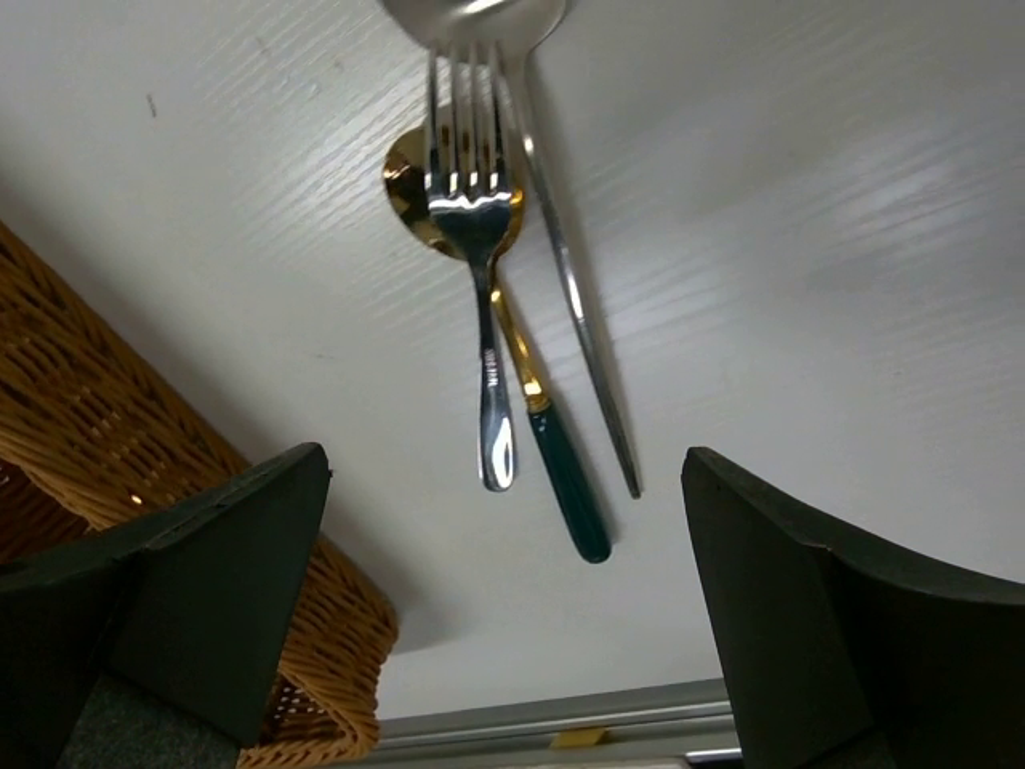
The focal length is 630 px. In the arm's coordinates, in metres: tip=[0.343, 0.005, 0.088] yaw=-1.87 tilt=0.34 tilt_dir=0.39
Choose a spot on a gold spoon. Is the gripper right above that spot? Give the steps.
Gold spoon: at (404, 164)
Where the gripper would land: (560, 309)
Gap right in the image ≈ -0.044 m
Gap up in the image ≈ 0.049 m
Image right, in the arm's axes = (cos(yaw), sin(yaw)) = (cos(-1.87), sin(-1.87)) = (-0.295, -0.956)
Image up, in the arm's axes = (-sin(yaw), cos(yaw)) = (0.956, -0.295)
Move = gap right × image right + gap up × image up = -0.044 × (-0.295, -0.956) + 0.049 × (0.956, -0.295) = (0.060, 0.028) m
Target = tip + move = (0.343, 0.005) + (0.060, 0.028) = (0.403, 0.033) m
Length of the move = √(0.060² + 0.028²) = 0.066 m
Lined up (within 0.02 m)? 0.066 ≥ 0.02, so no
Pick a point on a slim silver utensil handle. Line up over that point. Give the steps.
Slim silver utensil handle: at (514, 68)
Where the gripper would land: (560, 309)
Gap right in the image ≈ -0.014 m
Gap up in the image ≈ 0.073 m
Image right, in the arm's axes = (cos(yaw), sin(yaw)) = (cos(-1.87), sin(-1.87)) = (-0.295, -0.956)
Image up, in the arm's axes = (-sin(yaw), cos(yaw)) = (0.956, -0.295)
Move = gap right × image right + gap up × image up = -0.014 × (-0.295, -0.956) + 0.073 × (0.956, -0.295) = (0.074, -0.008) m
Target = tip + move = (0.343, 0.005) + (0.074, -0.008) = (0.417, -0.003) m
Length of the move = √(0.074² + (-0.008)²) = 0.074 m
Already lined up (within 0.02 m)? 0.074 ≥ 0.02, so no
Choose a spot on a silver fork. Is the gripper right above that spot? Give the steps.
Silver fork: at (468, 199)
Where the gripper would land: (560, 309)
Gap right in the image ≈ -0.025 m
Gap up in the image ≈ 0.040 m
Image right, in the arm's axes = (cos(yaw), sin(yaw)) = (cos(-1.87), sin(-1.87)) = (-0.295, -0.956)
Image up, in the arm's axes = (-sin(yaw), cos(yaw)) = (0.956, -0.295)
Move = gap right × image right + gap up × image up = -0.025 × (-0.295, -0.956) + 0.040 × (0.956, -0.295) = (0.046, 0.012) m
Target = tip + move = (0.343, 0.005) + (0.046, 0.012) = (0.389, 0.017) m
Length of the move = √(0.046² + 0.012²) = 0.048 m
Lined up (within 0.02 m)? 0.048 ≥ 0.02, so no
